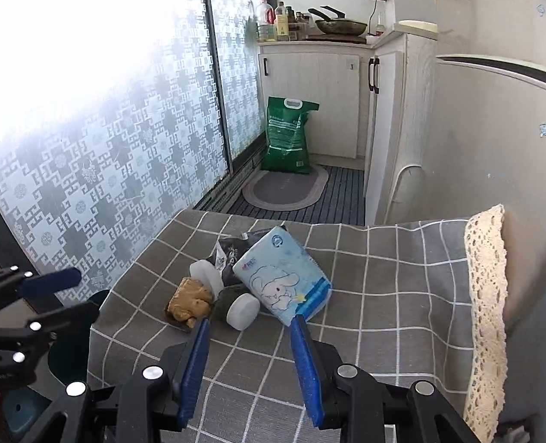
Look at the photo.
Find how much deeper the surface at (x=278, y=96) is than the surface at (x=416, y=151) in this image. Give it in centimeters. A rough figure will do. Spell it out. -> eighty-six centimetres
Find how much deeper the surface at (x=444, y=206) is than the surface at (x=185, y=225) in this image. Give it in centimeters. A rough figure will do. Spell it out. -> twenty centimetres
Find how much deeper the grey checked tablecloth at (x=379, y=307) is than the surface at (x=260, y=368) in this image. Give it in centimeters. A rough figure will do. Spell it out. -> four centimetres
